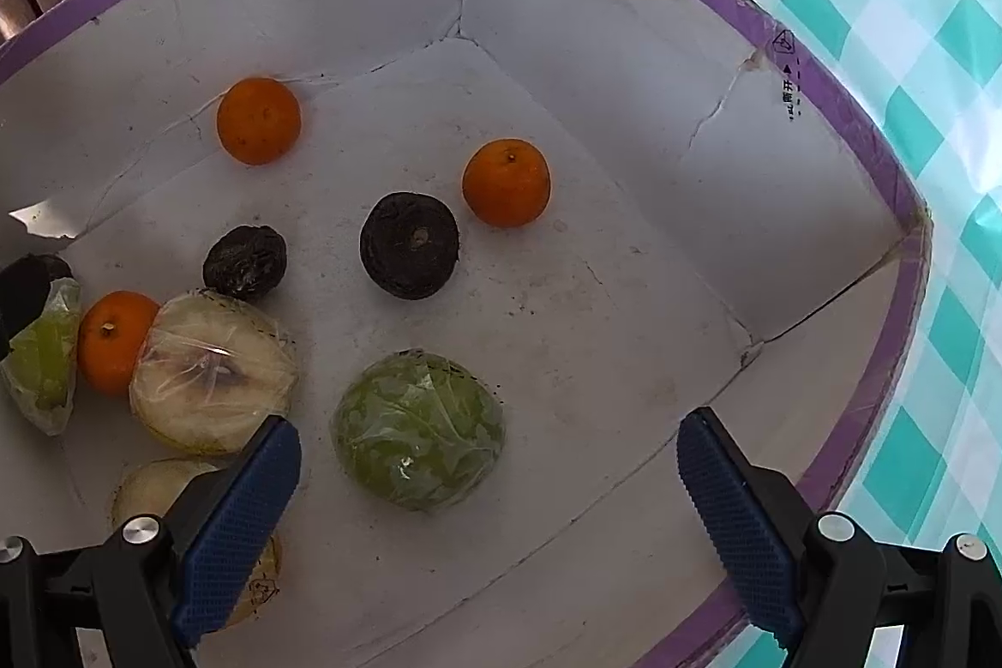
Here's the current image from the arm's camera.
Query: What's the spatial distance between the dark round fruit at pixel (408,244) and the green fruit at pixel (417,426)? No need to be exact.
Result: 7 centimeters
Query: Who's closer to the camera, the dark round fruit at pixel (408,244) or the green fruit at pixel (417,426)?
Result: the green fruit
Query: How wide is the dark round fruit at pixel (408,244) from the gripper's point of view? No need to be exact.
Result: 4 centimeters
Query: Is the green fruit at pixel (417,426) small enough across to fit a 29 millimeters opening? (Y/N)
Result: N
